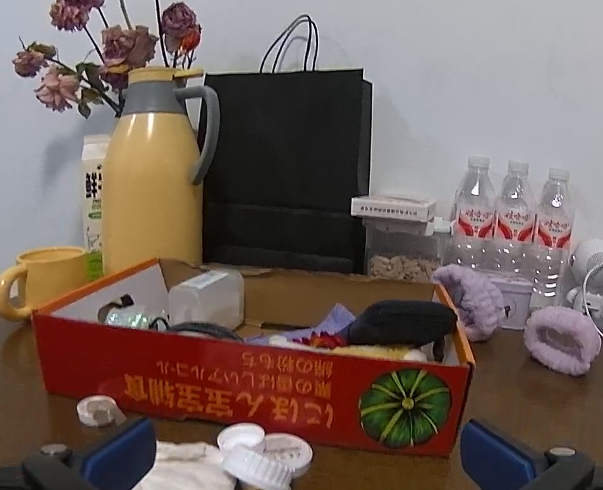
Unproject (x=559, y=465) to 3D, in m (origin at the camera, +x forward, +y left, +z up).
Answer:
(0.076, -0.052, -0.042)

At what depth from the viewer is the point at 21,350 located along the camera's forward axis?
41.5 cm

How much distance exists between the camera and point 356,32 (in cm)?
70.7

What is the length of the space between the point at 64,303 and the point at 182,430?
0.155 metres

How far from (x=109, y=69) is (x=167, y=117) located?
0.140 m

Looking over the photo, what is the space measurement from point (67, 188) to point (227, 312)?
0.629 m

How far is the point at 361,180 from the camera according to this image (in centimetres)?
64.4

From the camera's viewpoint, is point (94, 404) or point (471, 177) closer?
point (94, 404)

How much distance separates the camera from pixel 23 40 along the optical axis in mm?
898

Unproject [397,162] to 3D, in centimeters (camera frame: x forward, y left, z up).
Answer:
(72.0, -14.8, 13.1)

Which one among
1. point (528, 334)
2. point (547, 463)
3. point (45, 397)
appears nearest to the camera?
point (547, 463)

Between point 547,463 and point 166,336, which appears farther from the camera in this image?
point 166,336

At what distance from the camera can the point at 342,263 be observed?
0.643 metres

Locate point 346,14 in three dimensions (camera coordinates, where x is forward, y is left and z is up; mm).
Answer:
(705, -71, 380)

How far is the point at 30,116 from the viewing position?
91.5cm

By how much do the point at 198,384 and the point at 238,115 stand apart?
473mm

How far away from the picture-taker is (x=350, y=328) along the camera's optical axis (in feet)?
1.235

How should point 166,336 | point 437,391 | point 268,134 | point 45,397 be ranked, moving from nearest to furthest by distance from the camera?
point 437,391
point 166,336
point 45,397
point 268,134

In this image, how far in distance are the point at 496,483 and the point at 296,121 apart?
23.55 inches

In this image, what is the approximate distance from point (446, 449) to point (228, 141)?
53.9 cm

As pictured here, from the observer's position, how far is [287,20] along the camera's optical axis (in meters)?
0.733

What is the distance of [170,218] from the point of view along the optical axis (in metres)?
0.577

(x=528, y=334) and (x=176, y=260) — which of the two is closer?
(x=528, y=334)
